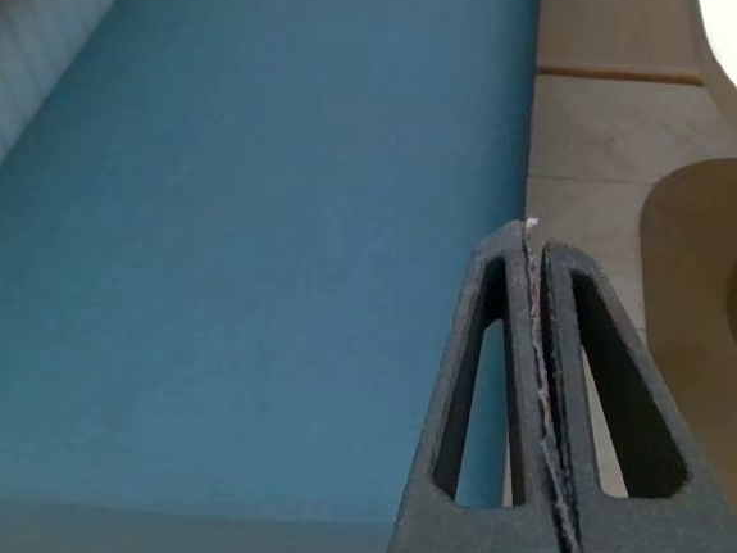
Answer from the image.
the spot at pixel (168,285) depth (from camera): 0.64 metres
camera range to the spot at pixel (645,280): 1.23 metres
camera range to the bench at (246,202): 0.70 metres
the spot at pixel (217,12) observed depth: 0.92 metres
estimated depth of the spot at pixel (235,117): 0.78 metres
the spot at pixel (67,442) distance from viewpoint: 0.55 metres
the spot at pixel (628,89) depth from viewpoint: 1.54 metres
